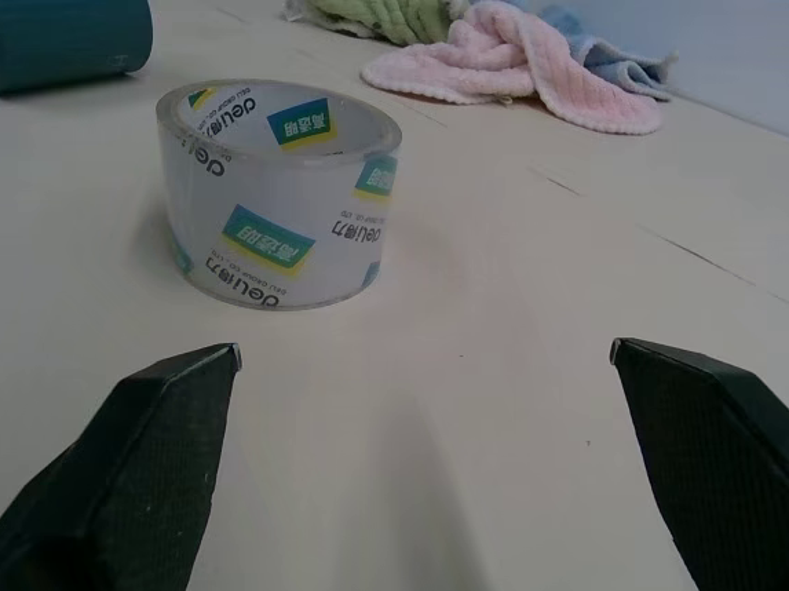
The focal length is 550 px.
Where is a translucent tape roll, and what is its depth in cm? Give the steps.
Position in the image: (287, 223)
Opposite edges: (168, 194), (390, 194)
Size in the image = 390 − 168 = 222 px
Real size ≈ 7.8 cm
Distance from the camera = focal length × real size ÷ size in the image = 550 × 7.8 ÷ 222 = 19.3 cm
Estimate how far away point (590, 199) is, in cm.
34.4
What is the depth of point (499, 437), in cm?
17.1
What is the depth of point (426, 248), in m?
0.26
